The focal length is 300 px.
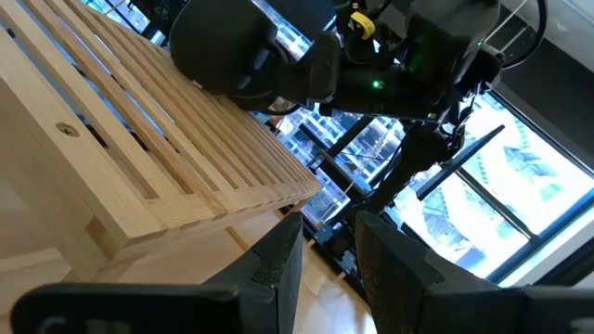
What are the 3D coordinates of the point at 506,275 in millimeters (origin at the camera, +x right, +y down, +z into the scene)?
(2086, 1058, 3001)

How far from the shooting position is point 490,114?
3.007m

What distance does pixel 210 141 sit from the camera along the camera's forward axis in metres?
0.244

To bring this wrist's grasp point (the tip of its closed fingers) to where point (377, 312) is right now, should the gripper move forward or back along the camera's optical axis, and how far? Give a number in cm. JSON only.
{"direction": "back", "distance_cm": 2.7}

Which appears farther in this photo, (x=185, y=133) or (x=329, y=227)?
(x=329, y=227)

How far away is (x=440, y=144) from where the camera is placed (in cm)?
54.0

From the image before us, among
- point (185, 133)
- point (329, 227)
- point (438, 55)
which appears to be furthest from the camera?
point (329, 227)

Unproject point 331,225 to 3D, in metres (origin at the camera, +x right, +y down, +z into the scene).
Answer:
(0.089, 0.154, 0.832)

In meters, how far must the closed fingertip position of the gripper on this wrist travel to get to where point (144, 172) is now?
0.088

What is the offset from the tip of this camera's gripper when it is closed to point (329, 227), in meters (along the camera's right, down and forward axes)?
(0.070, 0.137, 0.710)

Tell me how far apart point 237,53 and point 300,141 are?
2.865 meters

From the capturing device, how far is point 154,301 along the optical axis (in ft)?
0.115

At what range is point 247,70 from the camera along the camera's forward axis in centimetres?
34.6

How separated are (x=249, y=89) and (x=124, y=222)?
28.7 centimetres

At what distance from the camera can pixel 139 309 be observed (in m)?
0.035

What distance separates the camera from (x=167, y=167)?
0.532 ft

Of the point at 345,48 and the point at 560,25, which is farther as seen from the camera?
the point at 560,25

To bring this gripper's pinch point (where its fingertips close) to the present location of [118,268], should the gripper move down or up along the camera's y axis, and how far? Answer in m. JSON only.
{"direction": "down", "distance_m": 0.018}

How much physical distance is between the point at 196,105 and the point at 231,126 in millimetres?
49

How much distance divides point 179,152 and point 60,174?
0.277 feet

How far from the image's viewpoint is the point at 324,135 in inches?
122.46

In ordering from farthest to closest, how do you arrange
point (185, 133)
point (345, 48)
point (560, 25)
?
point (560, 25), point (345, 48), point (185, 133)

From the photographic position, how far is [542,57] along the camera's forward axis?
9.079 feet

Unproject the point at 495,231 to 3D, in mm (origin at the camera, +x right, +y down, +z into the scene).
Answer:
(2009, 629, 3061)

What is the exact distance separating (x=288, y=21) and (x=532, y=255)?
134.03 inches

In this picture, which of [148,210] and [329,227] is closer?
[148,210]

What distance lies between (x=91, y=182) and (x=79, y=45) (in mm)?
136
